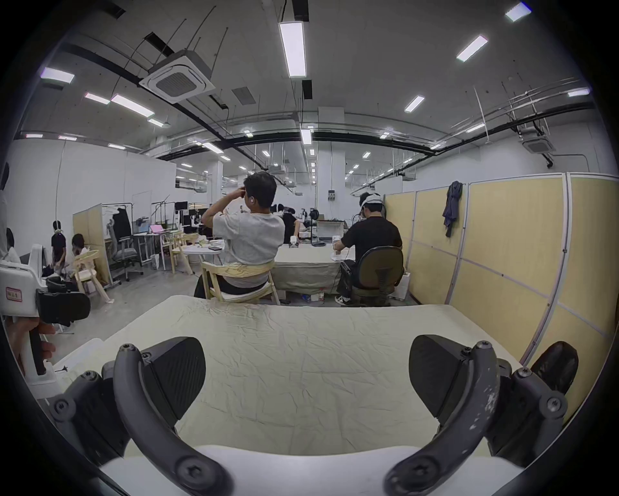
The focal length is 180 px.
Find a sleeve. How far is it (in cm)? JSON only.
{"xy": [224, 224], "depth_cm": 103.2}
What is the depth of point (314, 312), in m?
1.00
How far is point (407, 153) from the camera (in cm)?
683.3
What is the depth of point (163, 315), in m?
0.80
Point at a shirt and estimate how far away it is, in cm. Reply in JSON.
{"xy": [370, 233], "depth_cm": 144.4}
